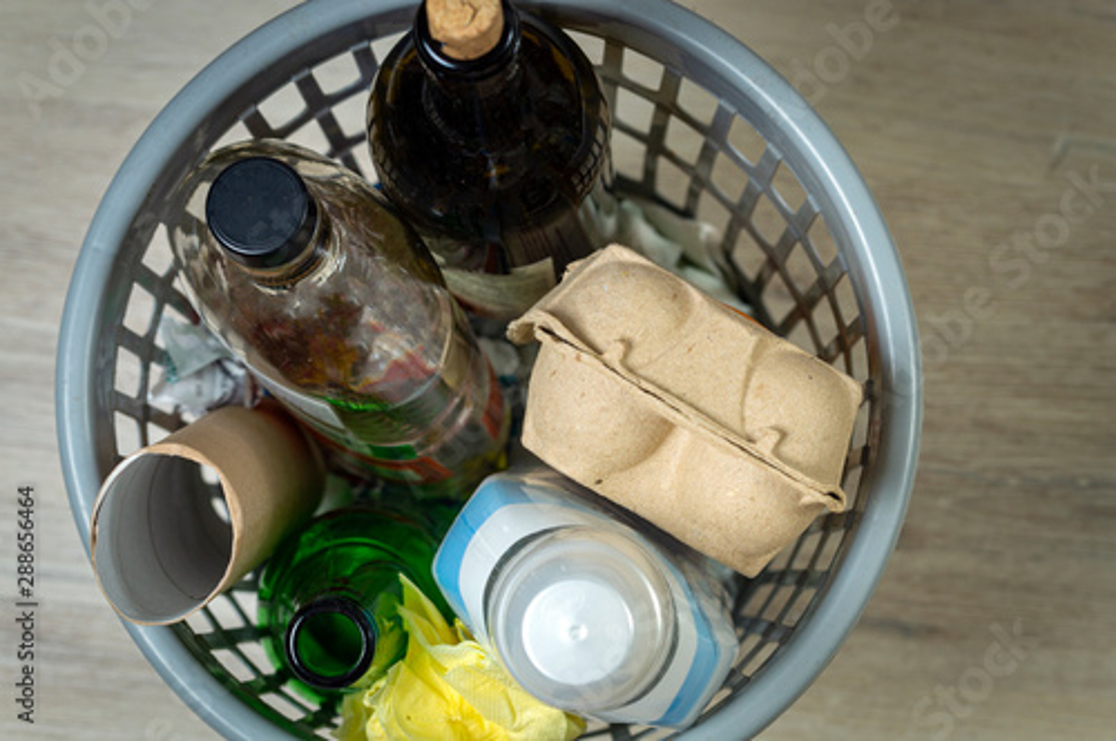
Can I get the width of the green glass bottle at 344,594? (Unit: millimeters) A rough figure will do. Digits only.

64

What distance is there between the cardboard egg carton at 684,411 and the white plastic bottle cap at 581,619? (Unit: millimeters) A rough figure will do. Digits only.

64

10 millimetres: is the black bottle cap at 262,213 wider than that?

yes

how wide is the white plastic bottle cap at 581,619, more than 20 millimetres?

yes

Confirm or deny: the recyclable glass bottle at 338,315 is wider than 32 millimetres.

yes

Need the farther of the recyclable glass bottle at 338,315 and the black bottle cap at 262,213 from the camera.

recyclable glass bottle

